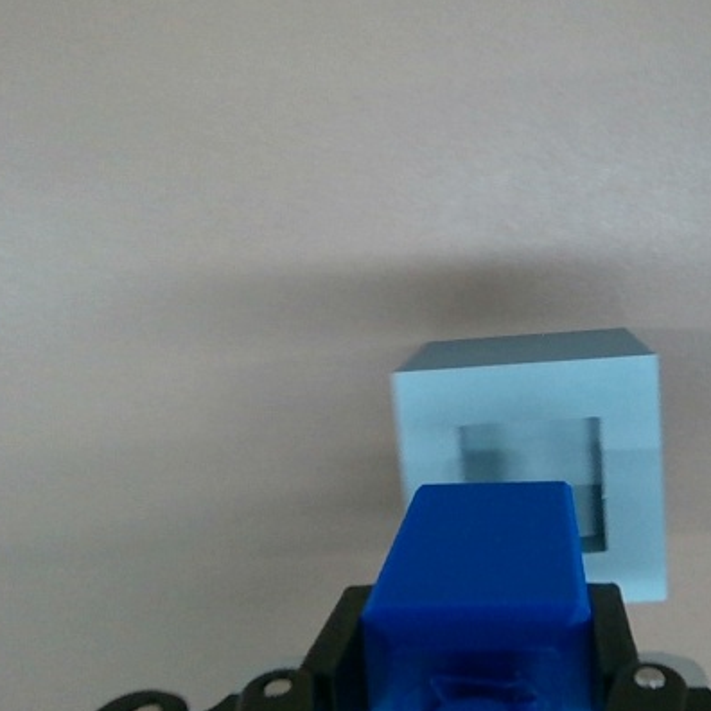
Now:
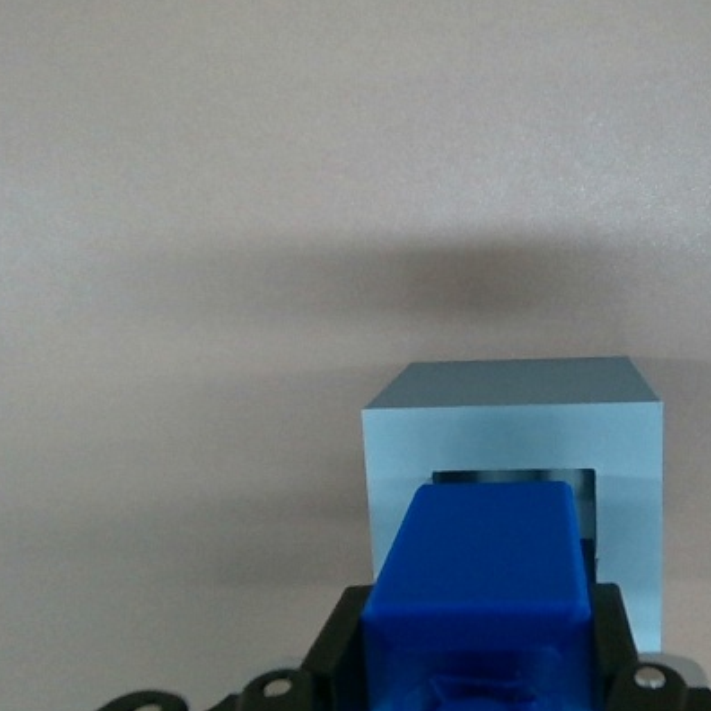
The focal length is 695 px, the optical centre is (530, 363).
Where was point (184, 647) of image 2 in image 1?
[227, 617]
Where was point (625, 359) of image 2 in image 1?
[624, 330]
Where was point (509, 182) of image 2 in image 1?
[510, 174]
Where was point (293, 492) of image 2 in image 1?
[324, 468]
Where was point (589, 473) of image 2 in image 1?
[595, 421]
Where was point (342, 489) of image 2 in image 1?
[369, 462]
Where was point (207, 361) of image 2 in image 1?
[241, 350]
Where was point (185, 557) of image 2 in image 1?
[227, 532]
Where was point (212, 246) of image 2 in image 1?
[243, 244]
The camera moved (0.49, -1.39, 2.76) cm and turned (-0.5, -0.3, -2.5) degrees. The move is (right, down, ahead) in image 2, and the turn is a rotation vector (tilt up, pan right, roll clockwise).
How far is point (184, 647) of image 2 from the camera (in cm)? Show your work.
Same point in image 1: (227, 617)
Lens distortion: small
Without the rotation = (227, 617) rotated by (0.5, 0.3, 2.5) degrees = (222, 596)
Shift in y = 596 - 647 = -51 px
Pixels from centre = 596 - 363 = 233 px
Depth = (focal length × move down - pixels from centre × move ahead) / shift = (695 × (-1.39) - 233 × 2.76) / (-51) = (-966.05 - 643.08) / (-51) = -1609.13 / (-51) = 31.6 cm
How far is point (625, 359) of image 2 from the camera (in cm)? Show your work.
Same point in image 1: (624, 330)
Lens distortion: small
Without the rotation = (624, 330) rotated by (0.5, 0.3, 2.5) degrees = (629, 328)
Shift in y = 328 - 359 = -31 px
Pixels from centre = 328 - 363 = -35 px
Depth = (focal length × move down - pixels from centre × move ahead) / shift = (695 × (-1.39) - (-35) × 2.76) / (-31) = (-966.05 - (-96.6)) / (-31) = -869.45 / (-31) = 28.0 cm
